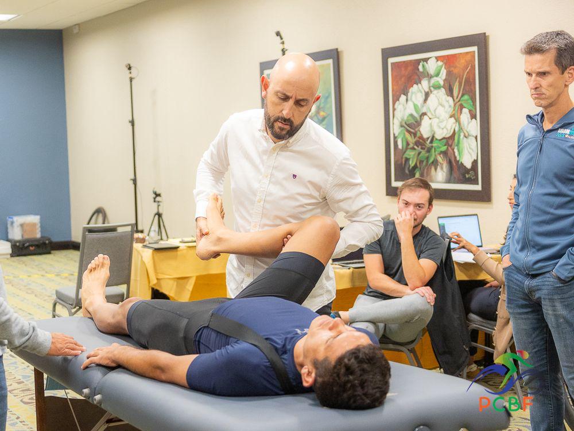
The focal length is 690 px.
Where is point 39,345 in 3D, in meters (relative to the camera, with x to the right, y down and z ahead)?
(-0.71, 0.37, 1.98)

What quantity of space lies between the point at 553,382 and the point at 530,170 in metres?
0.67

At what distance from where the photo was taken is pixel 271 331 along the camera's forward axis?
68.6 inches

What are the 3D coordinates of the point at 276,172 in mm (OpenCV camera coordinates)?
(-31, -135, 2164)

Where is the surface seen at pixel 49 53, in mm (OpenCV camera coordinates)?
(-3064, -2081, 8922)

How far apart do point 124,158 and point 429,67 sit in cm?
444

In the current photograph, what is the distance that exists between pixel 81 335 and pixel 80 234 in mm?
6805

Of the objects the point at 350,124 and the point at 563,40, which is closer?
the point at 563,40

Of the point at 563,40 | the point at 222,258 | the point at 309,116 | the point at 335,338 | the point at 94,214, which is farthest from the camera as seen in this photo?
the point at 94,214

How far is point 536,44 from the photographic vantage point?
2.07 m

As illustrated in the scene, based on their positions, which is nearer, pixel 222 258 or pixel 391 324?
pixel 391 324

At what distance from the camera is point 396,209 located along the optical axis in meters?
4.64

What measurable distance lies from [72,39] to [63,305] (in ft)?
18.6

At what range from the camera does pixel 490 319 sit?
3.33m

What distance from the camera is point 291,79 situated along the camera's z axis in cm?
193

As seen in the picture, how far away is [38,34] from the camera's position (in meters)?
8.84

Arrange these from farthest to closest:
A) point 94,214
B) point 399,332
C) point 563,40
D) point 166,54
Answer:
point 94,214 → point 166,54 → point 399,332 → point 563,40

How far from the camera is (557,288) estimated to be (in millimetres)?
2041

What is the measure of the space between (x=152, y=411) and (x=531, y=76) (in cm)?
145

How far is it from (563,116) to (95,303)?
1.70m

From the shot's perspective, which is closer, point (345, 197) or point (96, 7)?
point (345, 197)

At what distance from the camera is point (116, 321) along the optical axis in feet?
7.68

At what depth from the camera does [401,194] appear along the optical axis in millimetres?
3365
